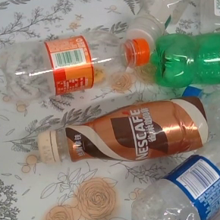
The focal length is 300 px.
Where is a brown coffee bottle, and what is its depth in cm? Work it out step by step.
Location: (138, 130)
Opposite edges: (39, 148), (205, 121)
Size in pixels = sqrt((205 - 39)^2 + (148 - 121)^2) = 168 px
Physical size: about 16.0 cm
Distance = focal length * physical size / size in pixels = 300 * 16.0 / 168 = 28.6 cm
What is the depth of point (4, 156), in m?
0.31
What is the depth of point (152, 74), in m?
0.37
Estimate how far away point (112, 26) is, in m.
0.39
